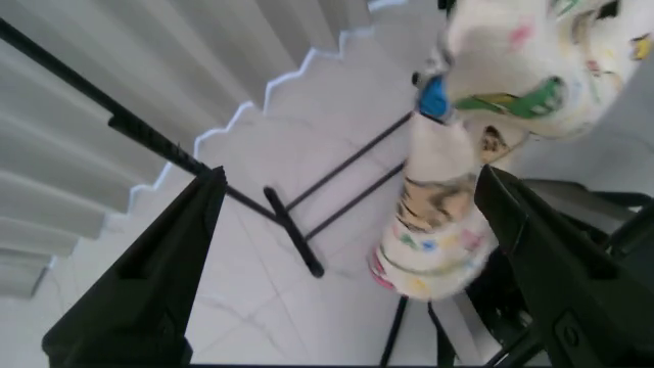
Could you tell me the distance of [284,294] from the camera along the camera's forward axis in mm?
1125

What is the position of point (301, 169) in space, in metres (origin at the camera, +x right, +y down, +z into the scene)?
(-0.090, -0.062, 1.294)

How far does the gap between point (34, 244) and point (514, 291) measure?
5.744 feet

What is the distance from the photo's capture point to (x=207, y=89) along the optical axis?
4.357ft

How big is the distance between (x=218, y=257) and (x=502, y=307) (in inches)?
37.64

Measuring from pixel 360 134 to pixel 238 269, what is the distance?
26.62 inches

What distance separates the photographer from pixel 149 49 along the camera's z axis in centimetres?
110.7

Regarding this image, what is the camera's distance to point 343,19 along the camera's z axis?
1389mm

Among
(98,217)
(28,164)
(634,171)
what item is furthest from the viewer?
(98,217)

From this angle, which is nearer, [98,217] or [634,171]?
[634,171]

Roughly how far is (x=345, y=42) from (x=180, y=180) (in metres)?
0.95

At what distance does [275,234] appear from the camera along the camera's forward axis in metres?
1.22

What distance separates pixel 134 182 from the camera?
1471 millimetres

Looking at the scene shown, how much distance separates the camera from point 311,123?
4.472 feet

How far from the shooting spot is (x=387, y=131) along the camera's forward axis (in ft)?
4.05

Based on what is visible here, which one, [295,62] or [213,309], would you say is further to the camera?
[295,62]

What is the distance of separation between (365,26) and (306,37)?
0.26m

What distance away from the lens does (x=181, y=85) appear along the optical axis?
125.6 centimetres

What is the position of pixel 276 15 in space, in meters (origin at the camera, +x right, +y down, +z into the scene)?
(-0.183, -0.638, 1.245)

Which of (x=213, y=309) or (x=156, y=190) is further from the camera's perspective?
(x=156, y=190)

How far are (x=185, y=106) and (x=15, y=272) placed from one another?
102.2cm

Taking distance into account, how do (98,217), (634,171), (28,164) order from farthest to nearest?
(98,217) > (28,164) > (634,171)

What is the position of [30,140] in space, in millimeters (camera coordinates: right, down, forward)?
(-1010, -153, 1124)
